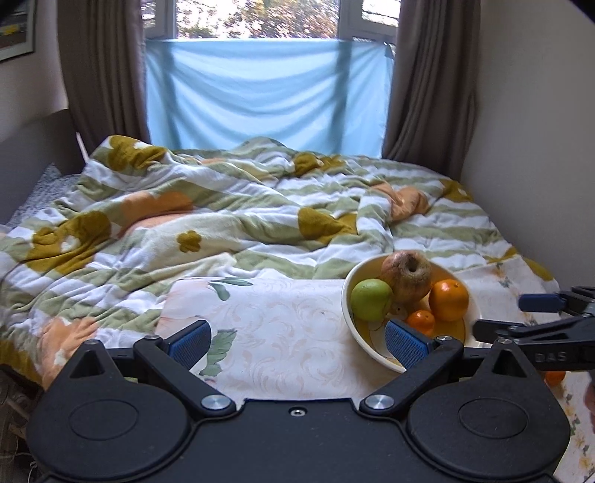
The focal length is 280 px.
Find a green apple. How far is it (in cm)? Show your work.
Pixel: (372, 294)
Opposite edges: (363, 320), (377, 279)
Apparent size = sqrt((377 - 363)^2 + (320 - 279)^2) = 43 px
Actual size ≈ 5.1 cm
Distance = focal length * actual size / apparent size = 280 * 5.1 / 43 = 33.2 cm
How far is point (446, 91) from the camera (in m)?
1.06
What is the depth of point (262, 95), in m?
1.24
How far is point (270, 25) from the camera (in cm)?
100.9
